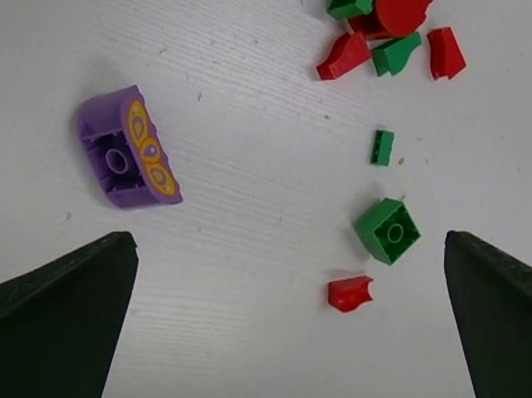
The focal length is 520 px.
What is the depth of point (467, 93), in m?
0.397
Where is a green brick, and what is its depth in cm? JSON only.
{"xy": [351, 1], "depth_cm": 30.7}
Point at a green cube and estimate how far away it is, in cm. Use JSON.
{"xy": [387, 230], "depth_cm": 35.0}
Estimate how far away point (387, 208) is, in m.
0.353
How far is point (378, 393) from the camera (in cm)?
39.5
